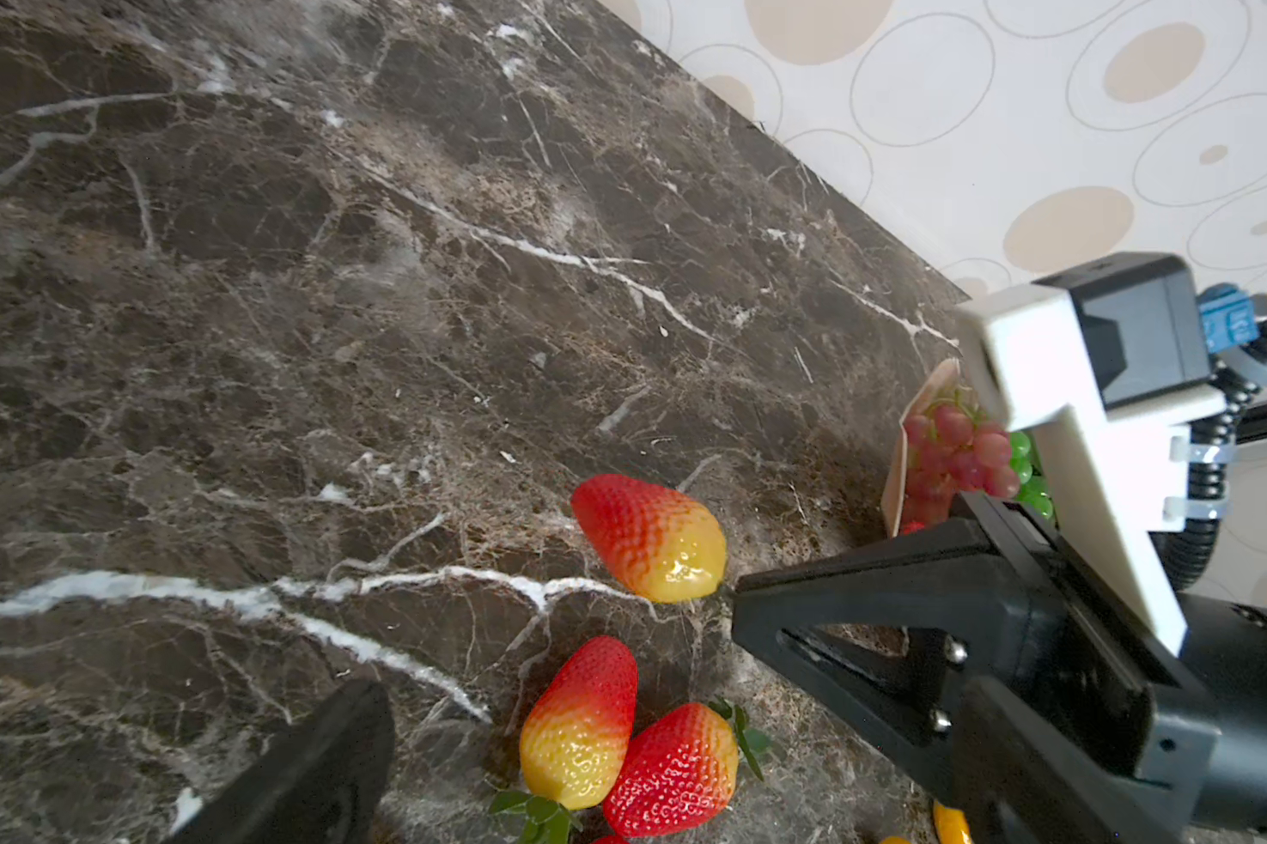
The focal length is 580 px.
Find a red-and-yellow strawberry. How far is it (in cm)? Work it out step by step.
Location: (651, 529)
Edges: (575, 516), (725, 565)
Apparent size = √((725 − 575)² + (565 − 516)²) = 158 px
Real size ≈ 5.3 cm
Depth = focal length × real size ÷ apparent size = 580 × 5.3 ÷ 158 = 19.5 cm
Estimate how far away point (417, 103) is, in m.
0.296
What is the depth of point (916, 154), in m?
0.504
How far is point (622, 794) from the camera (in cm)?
22.8
